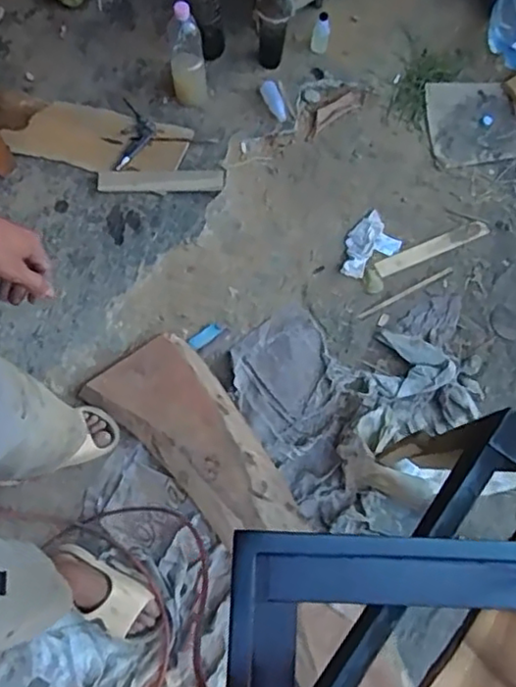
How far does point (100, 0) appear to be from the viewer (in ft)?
5.110

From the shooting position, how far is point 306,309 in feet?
4.830

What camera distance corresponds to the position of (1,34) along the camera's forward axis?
1549 millimetres

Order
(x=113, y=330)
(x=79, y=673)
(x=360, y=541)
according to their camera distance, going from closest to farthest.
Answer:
(x=360, y=541)
(x=79, y=673)
(x=113, y=330)

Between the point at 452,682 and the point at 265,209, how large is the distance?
113.9cm

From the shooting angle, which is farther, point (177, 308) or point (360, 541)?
point (177, 308)

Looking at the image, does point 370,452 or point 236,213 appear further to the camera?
point 236,213

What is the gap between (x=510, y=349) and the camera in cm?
145.0

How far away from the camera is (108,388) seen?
1.357 m

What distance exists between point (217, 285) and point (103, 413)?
38.0cm

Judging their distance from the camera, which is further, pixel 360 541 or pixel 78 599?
pixel 78 599

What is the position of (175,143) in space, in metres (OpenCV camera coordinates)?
(-0.191, -0.463, 1.471)

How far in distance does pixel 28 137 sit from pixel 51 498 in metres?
0.798

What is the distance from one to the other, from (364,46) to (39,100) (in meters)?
0.800

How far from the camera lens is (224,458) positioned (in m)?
1.307

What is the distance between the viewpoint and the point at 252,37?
1542mm

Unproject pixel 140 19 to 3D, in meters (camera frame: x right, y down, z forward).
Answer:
(-0.284, -0.789, 1.541)

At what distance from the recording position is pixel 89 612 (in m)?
1.221

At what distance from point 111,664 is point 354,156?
1236 millimetres

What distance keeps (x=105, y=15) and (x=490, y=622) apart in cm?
156.2

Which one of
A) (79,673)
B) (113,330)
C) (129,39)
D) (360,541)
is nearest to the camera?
(360,541)

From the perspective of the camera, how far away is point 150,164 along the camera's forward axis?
1.457 metres

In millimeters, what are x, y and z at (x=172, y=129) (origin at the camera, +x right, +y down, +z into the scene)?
(-200, -499, 1481)
